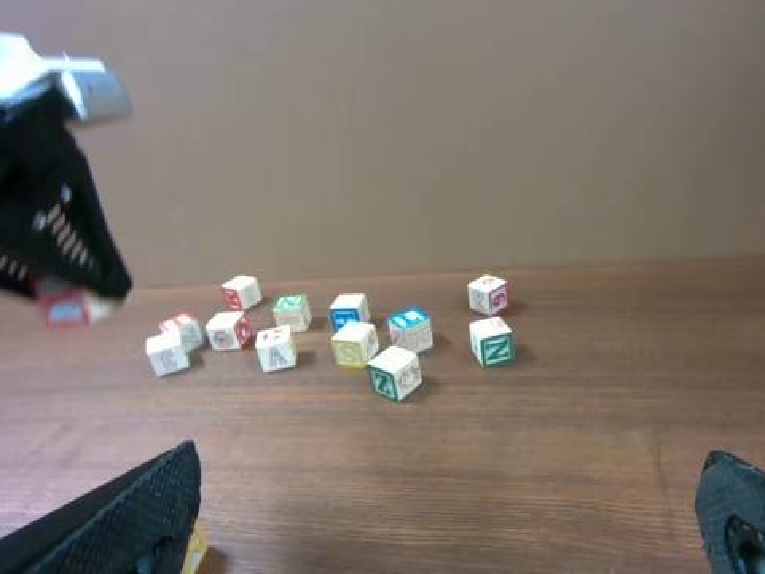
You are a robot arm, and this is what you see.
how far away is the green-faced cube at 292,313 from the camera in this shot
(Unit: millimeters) 539 millimeters
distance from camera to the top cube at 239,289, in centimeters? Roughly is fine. 60 centimeters
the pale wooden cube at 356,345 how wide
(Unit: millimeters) 43 millimeters
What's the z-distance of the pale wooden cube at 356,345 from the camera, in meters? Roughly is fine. 0.46 meters
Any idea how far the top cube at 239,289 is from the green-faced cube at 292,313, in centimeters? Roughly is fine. 11 centimeters
